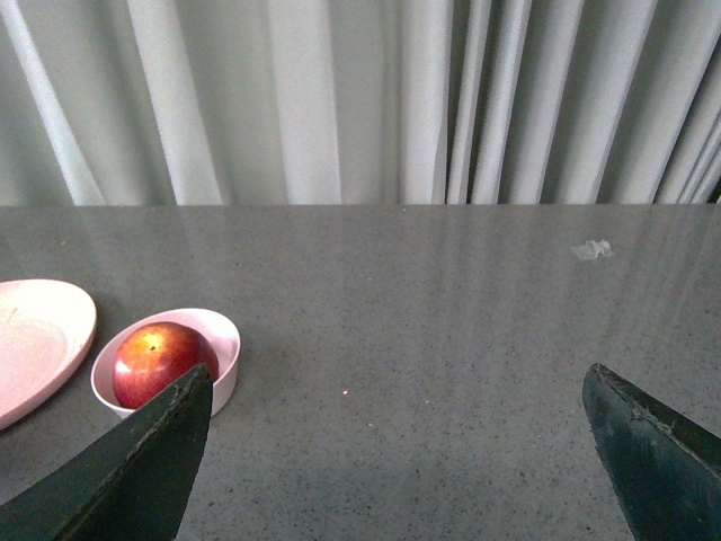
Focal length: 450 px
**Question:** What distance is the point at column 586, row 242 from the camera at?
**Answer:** roughly 622 millimetres

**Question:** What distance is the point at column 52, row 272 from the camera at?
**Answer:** roughly 568 millimetres

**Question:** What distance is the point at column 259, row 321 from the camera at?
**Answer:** roughly 479 millimetres

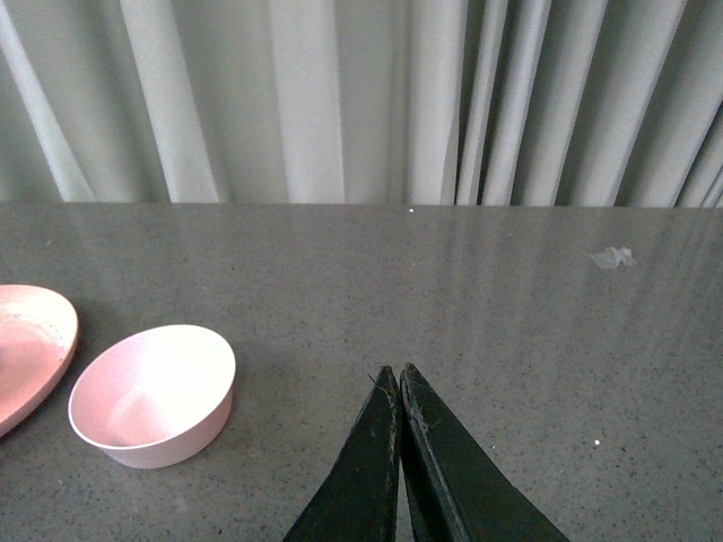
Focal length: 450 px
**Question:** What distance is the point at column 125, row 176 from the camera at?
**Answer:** roughly 701 millimetres

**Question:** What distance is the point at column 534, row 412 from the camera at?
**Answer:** roughly 364 millimetres

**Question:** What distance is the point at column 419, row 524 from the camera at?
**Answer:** roughly 82 millimetres

